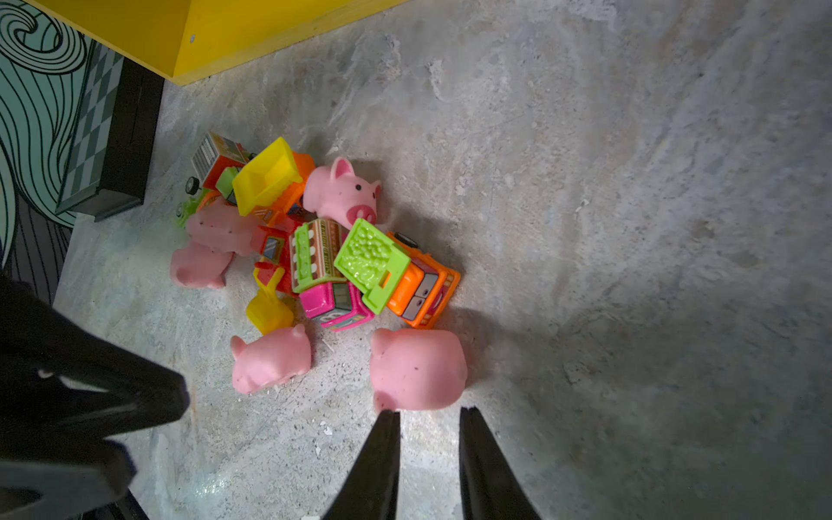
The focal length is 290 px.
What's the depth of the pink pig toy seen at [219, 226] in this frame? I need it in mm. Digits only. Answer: 185
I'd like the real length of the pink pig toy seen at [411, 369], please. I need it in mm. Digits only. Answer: 38
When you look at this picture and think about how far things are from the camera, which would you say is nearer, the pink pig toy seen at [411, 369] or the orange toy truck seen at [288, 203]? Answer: pink pig toy
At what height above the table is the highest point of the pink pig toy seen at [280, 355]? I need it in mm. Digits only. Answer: 28
